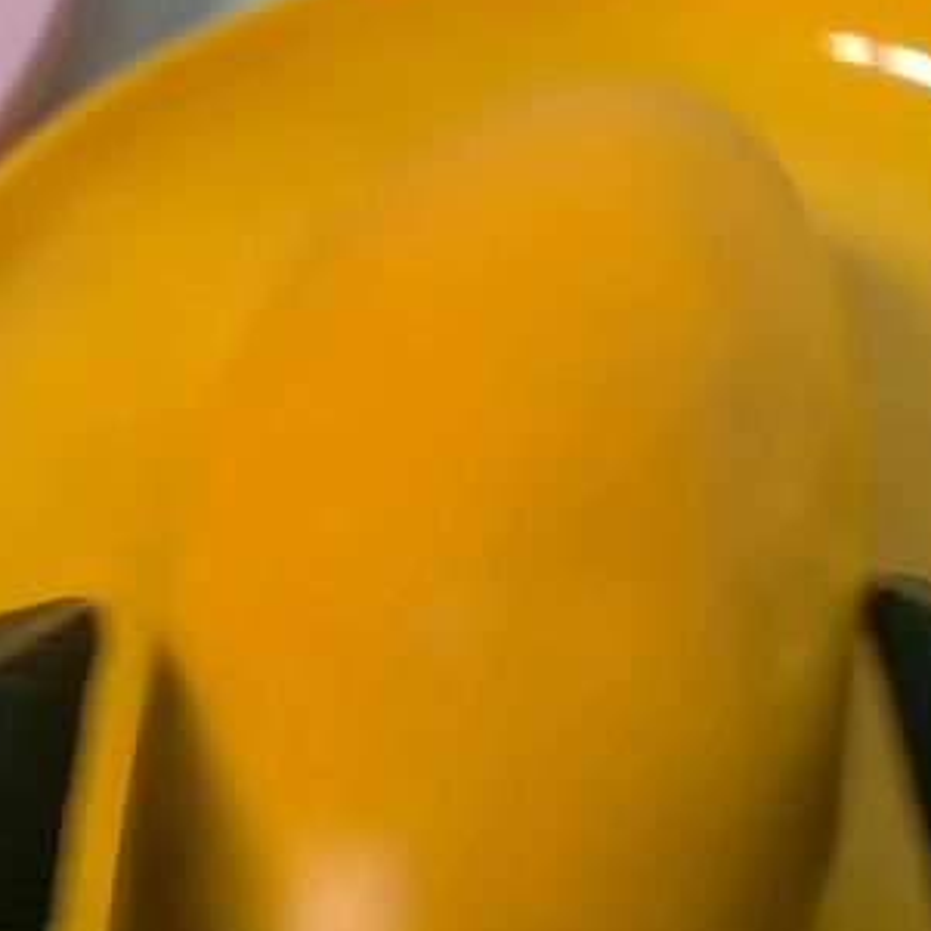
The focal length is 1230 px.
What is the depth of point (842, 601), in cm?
9.7
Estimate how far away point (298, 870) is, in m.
0.08
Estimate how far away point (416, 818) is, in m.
0.08
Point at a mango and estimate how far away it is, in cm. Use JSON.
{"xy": [484, 790], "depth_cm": 7.8}
